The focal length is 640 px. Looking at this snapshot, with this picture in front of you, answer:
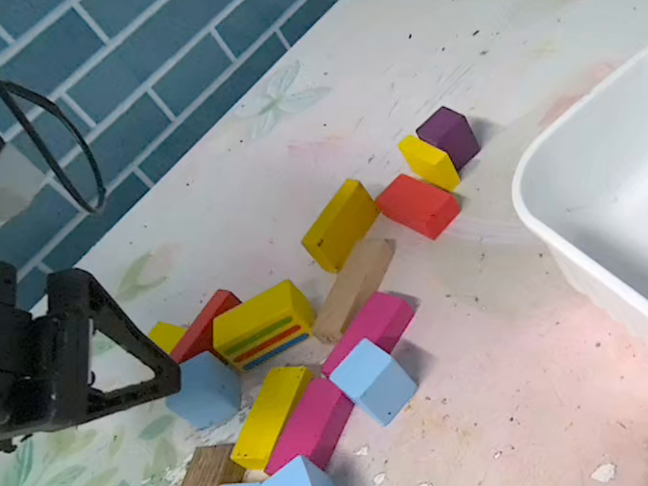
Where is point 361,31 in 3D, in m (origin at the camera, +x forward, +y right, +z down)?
(0.762, 0.049, -0.206)

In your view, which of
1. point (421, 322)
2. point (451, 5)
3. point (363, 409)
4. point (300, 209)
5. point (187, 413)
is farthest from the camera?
point (451, 5)

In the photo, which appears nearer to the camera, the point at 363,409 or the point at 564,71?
the point at 363,409

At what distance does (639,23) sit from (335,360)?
353mm

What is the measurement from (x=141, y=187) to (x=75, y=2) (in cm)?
16.1

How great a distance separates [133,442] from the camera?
50.2 cm

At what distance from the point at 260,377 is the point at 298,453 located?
0.097 m

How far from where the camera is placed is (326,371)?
0.414 metres

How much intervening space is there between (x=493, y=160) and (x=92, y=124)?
0.438 m

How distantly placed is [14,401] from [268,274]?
24.1 centimetres

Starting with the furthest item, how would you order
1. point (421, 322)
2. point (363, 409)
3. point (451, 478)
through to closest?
point (421, 322), point (363, 409), point (451, 478)

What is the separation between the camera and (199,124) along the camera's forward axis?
82.9cm

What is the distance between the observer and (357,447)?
1.243ft

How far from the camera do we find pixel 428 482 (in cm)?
33.3

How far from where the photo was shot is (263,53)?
2.807 feet

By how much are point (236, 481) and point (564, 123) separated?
0.278 metres

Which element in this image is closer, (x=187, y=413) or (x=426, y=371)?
(x=426, y=371)

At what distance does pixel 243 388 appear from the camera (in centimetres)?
47.5

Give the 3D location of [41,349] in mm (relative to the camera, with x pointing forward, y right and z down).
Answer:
(335, -115, 47)

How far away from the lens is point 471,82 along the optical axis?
58.5 centimetres

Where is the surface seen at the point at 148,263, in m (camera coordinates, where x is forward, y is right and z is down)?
(0.662, -0.143, 0.023)

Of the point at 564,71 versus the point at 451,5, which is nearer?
the point at 564,71

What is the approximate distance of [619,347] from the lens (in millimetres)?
316
